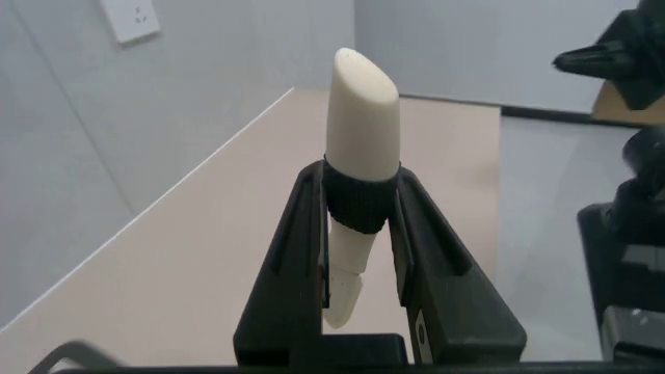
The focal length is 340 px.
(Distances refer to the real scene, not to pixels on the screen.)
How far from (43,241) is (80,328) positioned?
13.1 cm

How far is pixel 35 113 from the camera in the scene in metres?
0.405

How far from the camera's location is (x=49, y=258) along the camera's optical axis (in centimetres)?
44.4

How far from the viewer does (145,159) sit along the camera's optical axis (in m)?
0.565

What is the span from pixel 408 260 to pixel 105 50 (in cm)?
55.8

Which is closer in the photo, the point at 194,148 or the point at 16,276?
the point at 16,276

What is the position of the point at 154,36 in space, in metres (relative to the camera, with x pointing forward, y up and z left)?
(0.536, 0.251, 0.286)

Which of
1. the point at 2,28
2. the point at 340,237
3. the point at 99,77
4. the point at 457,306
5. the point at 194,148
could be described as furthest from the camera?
the point at 194,148

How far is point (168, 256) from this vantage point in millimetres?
487

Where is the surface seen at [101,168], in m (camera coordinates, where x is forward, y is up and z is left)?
(0.494, 0.036, 0.341)

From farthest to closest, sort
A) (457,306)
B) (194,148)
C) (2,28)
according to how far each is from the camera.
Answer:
(194,148) > (2,28) > (457,306)

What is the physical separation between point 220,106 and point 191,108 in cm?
8.9

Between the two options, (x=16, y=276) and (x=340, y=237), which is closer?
(x=340, y=237)

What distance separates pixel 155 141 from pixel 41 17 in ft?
0.730

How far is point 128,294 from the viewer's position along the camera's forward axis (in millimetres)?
437

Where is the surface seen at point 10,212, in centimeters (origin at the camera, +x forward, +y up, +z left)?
(40.0, -2.3, 38.6)

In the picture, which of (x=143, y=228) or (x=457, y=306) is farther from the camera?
(x=143, y=228)

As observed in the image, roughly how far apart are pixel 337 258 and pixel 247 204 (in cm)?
46.9

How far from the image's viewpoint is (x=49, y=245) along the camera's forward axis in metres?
0.442

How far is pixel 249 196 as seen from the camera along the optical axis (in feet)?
1.939

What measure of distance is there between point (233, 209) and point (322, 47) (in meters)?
0.790

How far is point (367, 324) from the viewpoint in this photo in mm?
398

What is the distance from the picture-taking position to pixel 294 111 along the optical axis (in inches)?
33.93
